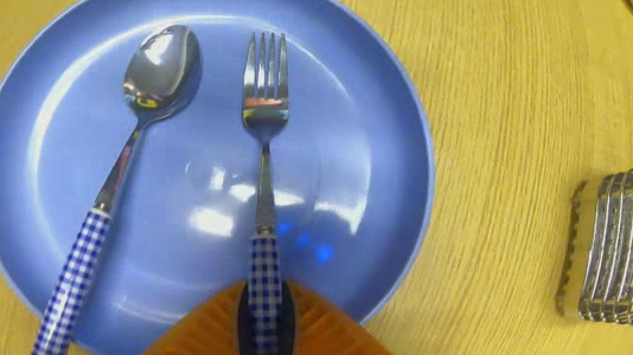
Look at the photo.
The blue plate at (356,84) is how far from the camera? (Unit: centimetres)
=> 18.1
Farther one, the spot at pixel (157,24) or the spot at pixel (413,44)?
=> spot at pixel (413,44)
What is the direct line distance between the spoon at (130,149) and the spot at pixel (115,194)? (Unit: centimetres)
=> 2.5
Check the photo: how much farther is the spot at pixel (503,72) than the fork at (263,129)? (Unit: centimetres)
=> 3.7
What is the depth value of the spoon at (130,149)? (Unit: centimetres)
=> 15.7
